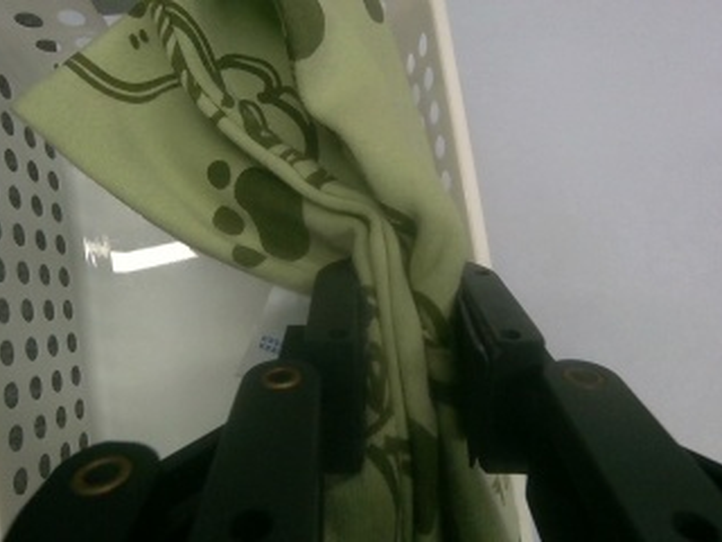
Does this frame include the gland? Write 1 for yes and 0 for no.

0

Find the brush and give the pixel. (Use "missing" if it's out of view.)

missing

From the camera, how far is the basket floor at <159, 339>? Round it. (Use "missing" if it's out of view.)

It's roughly 23 cm from the lens.

